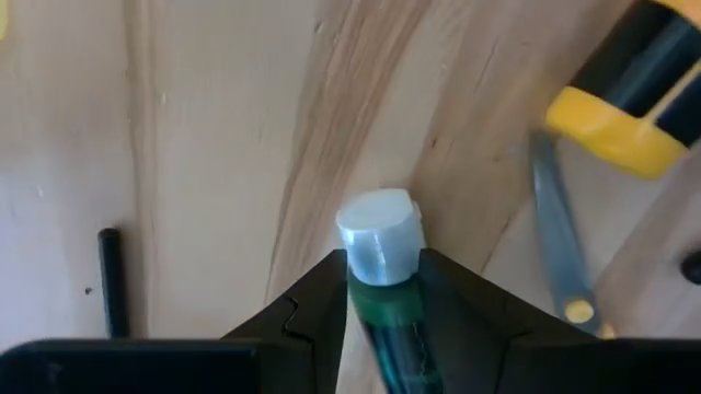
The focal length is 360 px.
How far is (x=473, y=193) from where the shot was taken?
128 millimetres

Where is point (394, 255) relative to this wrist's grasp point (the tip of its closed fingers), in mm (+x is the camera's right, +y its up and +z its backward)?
(3, 2, 0)

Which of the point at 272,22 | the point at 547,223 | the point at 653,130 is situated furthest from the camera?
the point at 547,223

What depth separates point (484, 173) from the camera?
125 millimetres

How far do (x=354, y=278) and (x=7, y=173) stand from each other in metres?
0.137

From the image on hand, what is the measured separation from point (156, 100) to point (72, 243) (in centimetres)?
7.8

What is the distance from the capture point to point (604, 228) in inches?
5.22

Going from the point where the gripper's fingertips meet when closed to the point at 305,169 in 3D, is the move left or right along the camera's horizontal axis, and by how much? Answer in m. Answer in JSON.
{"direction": "left", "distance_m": 0.028}

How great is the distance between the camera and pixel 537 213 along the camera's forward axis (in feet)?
0.425

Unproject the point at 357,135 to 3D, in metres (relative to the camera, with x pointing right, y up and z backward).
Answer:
(0.001, 0.022, -0.121)

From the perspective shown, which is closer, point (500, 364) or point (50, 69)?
point (500, 364)

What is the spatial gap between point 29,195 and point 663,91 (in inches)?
8.15

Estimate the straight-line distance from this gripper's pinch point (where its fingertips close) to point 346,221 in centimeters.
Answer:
1.9

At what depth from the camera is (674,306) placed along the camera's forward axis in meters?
0.148

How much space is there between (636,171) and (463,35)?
0.195ft

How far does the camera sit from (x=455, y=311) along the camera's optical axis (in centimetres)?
7.9

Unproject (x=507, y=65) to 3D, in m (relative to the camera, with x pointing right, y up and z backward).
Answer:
(0.047, 0.042, -0.108)

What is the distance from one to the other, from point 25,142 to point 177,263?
69mm

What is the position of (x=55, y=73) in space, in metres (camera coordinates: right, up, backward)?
(-0.098, 0.042, -0.116)

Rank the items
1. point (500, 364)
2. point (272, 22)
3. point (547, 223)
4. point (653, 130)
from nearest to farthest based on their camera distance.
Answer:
point (500, 364), point (653, 130), point (272, 22), point (547, 223)

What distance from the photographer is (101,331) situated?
170 mm

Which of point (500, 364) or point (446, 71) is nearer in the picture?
point (500, 364)

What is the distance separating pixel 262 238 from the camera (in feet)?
0.464

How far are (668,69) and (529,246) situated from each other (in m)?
0.075

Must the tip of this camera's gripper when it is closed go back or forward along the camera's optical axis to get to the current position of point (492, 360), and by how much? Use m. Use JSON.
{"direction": "back", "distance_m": 0.046}

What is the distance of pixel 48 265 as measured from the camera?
0.153 metres
